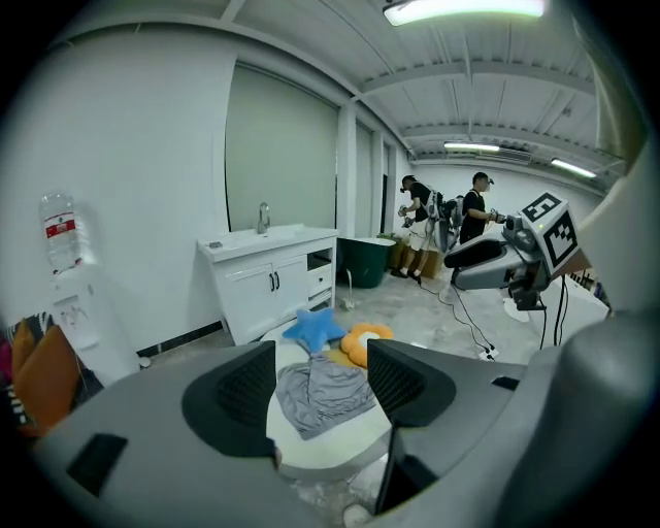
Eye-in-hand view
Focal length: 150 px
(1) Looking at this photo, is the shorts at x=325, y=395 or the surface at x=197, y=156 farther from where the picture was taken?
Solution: surface at x=197, y=156
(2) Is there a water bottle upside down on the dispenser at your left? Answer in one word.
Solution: Yes
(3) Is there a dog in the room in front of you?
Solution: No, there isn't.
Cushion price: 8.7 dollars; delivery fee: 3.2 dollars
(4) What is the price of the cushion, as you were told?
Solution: The cushion price is 8.7 dollars.
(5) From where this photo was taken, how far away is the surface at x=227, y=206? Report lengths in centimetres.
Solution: 110.7
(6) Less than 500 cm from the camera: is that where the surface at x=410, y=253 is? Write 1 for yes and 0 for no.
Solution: 1
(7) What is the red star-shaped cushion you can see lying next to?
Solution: The star-shaped cushion is blue, not red, and it lies next to an orange flower-shaped cushion.
